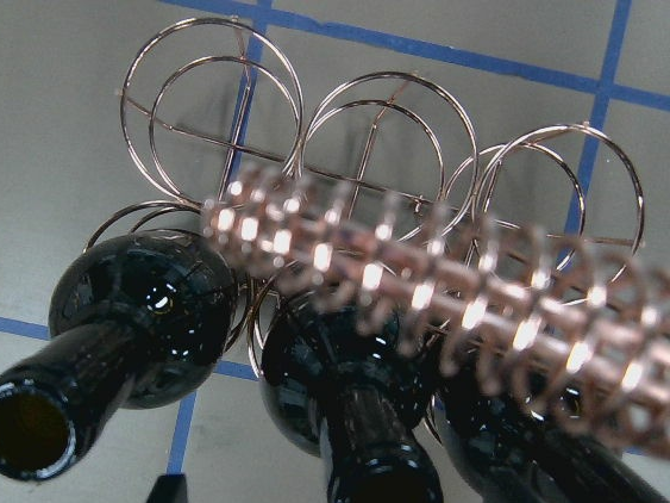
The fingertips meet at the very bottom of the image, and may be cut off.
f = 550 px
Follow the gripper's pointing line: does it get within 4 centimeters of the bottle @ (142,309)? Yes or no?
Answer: No.
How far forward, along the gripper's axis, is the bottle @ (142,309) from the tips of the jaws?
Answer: 4.2 centimeters.
